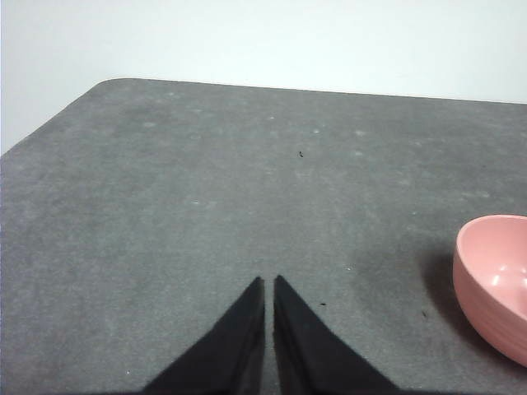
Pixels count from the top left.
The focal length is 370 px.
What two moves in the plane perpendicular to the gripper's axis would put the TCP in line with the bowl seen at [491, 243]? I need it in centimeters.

right 16.7 and down 6.1

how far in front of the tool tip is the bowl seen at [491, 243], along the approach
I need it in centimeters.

15.0

